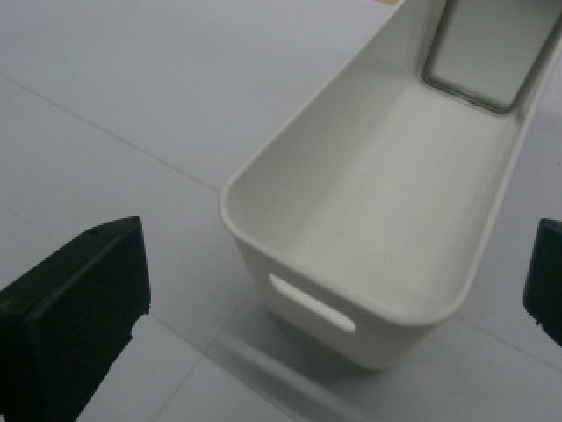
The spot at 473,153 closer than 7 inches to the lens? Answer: No
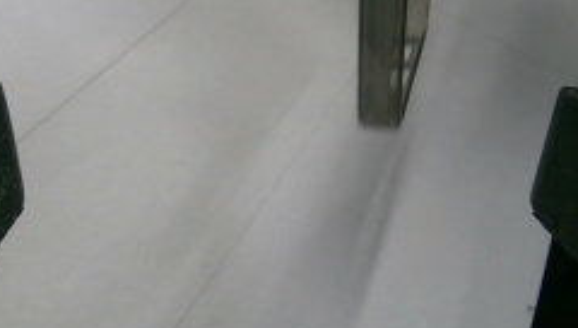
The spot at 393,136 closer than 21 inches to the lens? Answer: Yes
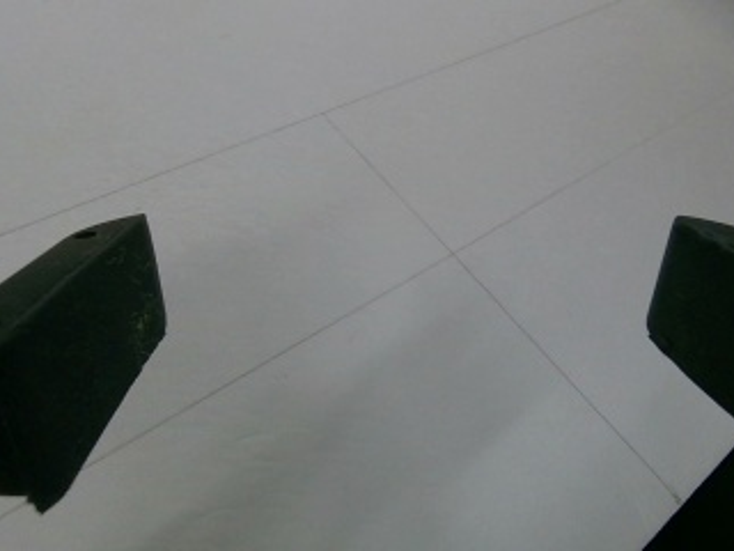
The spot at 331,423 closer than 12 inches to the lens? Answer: Yes
